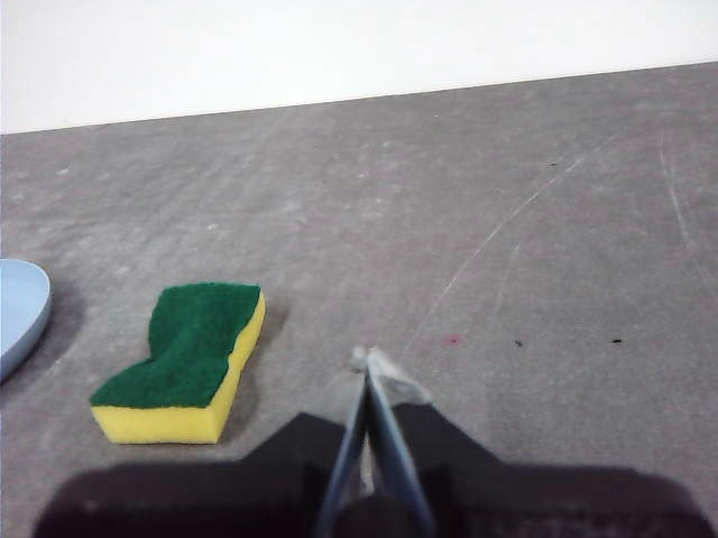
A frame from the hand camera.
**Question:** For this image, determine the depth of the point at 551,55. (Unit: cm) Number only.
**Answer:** 69.7

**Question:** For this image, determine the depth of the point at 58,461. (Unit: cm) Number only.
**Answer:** 27.2

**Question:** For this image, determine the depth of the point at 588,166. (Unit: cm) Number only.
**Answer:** 47.2

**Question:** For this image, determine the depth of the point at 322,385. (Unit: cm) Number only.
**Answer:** 29.1

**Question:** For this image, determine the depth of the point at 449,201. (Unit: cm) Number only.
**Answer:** 45.2

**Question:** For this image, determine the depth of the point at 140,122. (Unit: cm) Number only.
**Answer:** 81.9

